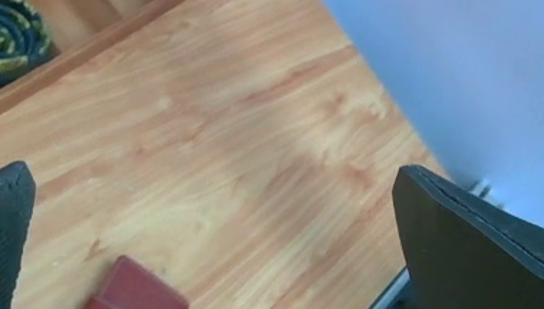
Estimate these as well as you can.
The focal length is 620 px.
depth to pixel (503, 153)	90.1 cm.
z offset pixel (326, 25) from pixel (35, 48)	36.8 cm.
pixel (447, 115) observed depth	92.3 cm.
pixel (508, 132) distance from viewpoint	88.3 cm.
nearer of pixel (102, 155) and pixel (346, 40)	Pixel (102, 155).
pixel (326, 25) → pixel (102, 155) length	42.6 cm.
